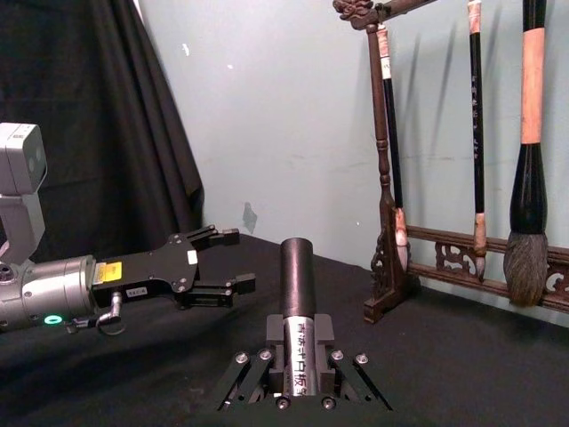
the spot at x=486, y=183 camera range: 37.0 cm
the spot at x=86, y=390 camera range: 38.0 cm
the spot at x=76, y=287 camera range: 30.7 cm
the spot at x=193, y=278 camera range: 32.5 cm
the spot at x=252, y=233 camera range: 82.2 cm
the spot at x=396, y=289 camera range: 43.0 cm
